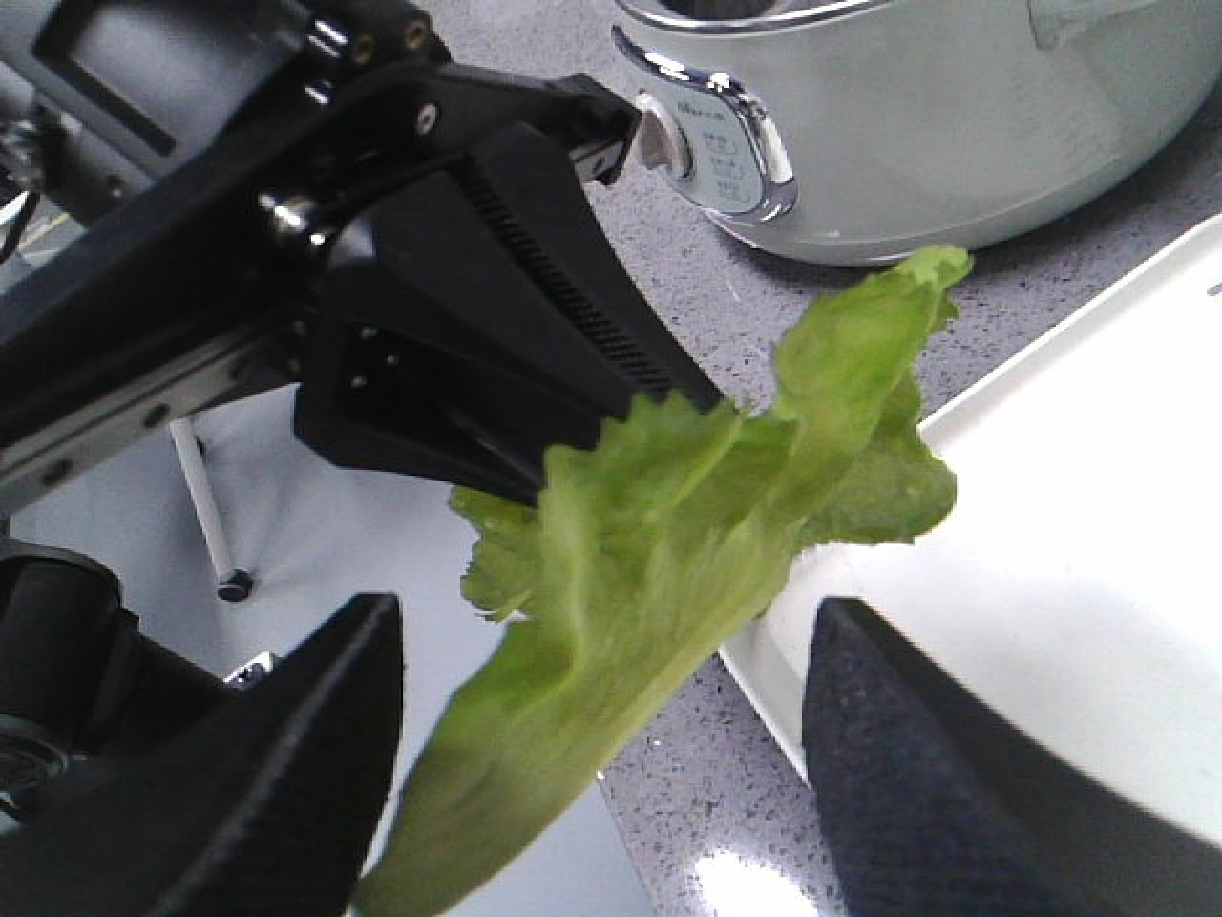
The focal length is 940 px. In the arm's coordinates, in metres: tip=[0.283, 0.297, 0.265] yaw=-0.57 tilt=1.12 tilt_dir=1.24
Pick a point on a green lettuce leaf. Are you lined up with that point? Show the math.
Green lettuce leaf: at (663, 535)
Going straight down, the gripper lands at: (613, 664)
Error right in the picture ≈ 0.008 m
Error up in the picture ≈ 0.016 m
Picture right, in the arm's axes = (cos(yaw), sin(yaw)) = (cos(-0.57), sin(-0.57)) = (0.842, -0.540)
Picture up, in the arm's axes = (-sin(yaw), cos(yaw)) = (0.540, 0.842)
Move = error right · picture right + error up · picture up = 0.008 · (0.842, -0.540) + 0.016 · (0.540, 0.842) = (0.015, 0.009) m
New position = tip + move = (0.283, 0.297) + (0.015, 0.009) = (0.298, 0.306) m
Distance to move = √(0.015² + 0.009²) = 0.017 m
Lined up (within 0.02 m)? 0.017 < 0.02, so yes
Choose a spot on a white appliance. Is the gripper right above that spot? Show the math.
White appliance: at (842, 132)
Going straight down, the gripper lands at: (613, 664)
Error right in the picture ≈ 0.040 m
Error up in the picture ≈ 0.245 m
Picture right, in the arm's axes = (cos(yaw), sin(yaw)) = (cos(-0.57), sin(-0.57)) = (0.842, -0.540)
Picture up, in the arm's axes = (-sin(yaw), cos(yaw)) = (0.540, 0.842)
Move = error right · picture right + error up · picture up = 0.040 · (0.842, -0.540) + 0.245 · (0.540, 0.842) = (0.166, 0.185) m
New position = tip + move = (0.283, 0.297) + (0.166, 0.185) = (0.449, 0.482) m
Distance to move = √(0.166² + 0.185²) = 0.249 m
Lined up (within 0.02 m)? 0.249 ≥ 0.02, so no
